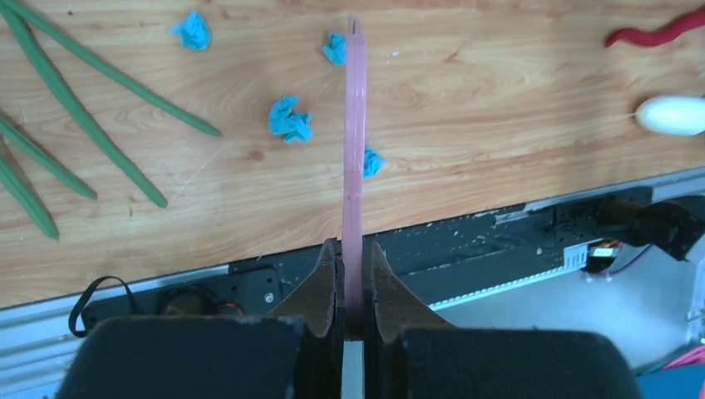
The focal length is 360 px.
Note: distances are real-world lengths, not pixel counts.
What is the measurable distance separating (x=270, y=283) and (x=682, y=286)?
0.771 m

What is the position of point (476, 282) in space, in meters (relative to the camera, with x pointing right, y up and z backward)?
(0.170, -0.115, -0.518)

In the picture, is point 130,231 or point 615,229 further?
point 615,229

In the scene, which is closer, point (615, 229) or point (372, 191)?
point (372, 191)

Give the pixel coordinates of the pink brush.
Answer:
[356, 125]

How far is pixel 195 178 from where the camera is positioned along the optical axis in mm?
378

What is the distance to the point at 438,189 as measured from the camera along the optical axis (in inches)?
18.60

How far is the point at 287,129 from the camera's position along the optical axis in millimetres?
372

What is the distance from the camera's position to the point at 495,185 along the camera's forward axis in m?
0.499

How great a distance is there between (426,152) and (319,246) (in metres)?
0.178

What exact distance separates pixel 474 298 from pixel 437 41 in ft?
1.166

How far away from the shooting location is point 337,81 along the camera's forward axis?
402 millimetres

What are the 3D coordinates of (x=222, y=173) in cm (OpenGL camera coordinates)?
(-14.7, 3.2, -38.6)

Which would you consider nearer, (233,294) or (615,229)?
(233,294)

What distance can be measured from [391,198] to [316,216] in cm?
9.7

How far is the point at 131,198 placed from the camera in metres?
0.364

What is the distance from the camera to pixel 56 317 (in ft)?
1.198

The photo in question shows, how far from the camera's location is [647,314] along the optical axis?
0.665 metres
